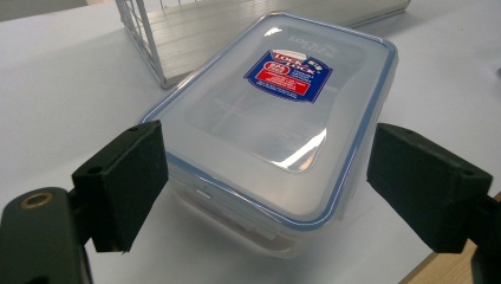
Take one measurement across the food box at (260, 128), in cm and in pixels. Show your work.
True span ≈ 19.0 cm
Edges: (215, 222), (313, 20)
Span in pixels = √((313 - 215)² + (222 - 20)²) = 225 px
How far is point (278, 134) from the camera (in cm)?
15.0
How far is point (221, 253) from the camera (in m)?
0.170
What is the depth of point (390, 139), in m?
0.093
